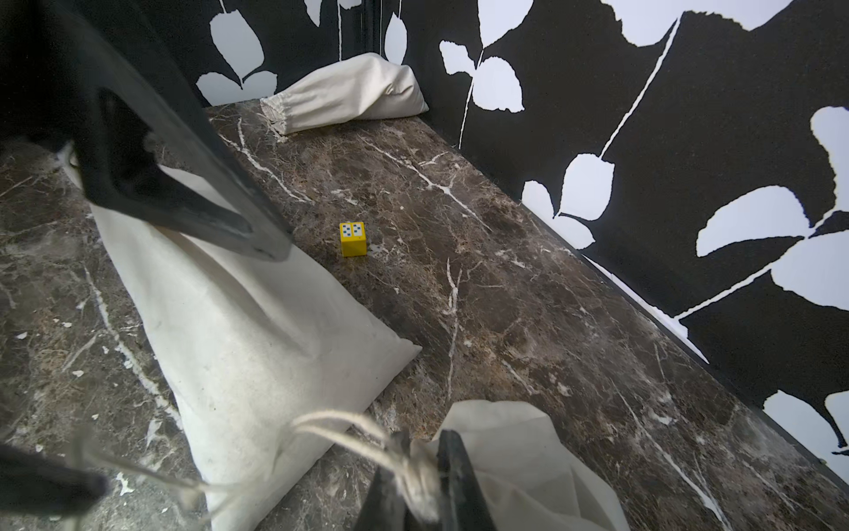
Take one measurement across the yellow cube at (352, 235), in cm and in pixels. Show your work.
Real size ~ 3.8 cm
Endpoints: (351, 222), (354, 255)
Size in pixels = sqrt((354 - 351)**2 + (255 - 222)**2) = 33 px
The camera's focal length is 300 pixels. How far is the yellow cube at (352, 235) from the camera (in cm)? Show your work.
Distance from the camera = focal length * real size / size in pixels = 300 * 3.8 / 33 = 34.5 cm
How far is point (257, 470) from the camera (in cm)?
19.0
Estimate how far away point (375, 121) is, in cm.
55.8
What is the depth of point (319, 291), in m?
0.230
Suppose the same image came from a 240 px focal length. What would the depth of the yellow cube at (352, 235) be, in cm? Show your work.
Distance from the camera = focal length * real size / size in pixels = 240 * 3.8 / 33 = 27.6 cm
